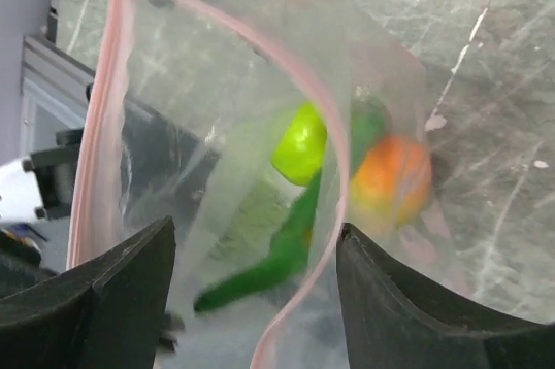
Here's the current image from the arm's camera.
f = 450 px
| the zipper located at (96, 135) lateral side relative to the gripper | Left |
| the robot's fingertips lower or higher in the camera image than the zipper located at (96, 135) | Lower |
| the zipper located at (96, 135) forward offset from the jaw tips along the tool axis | 1.5 centimetres |
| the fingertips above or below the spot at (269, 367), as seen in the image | Above |
